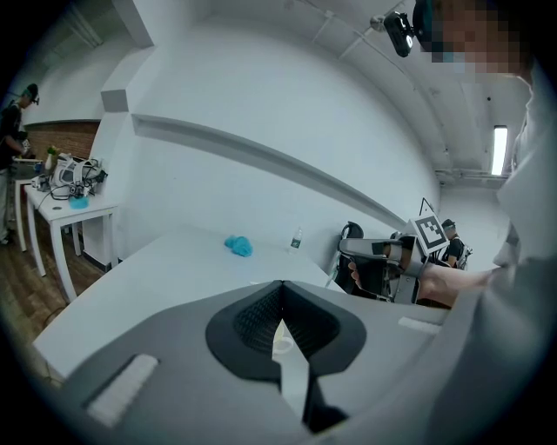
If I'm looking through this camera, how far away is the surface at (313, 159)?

~102.9cm

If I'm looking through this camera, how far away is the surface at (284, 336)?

~29.0cm

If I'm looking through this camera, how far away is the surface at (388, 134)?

~124.0cm

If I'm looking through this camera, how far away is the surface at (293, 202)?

~120.6cm

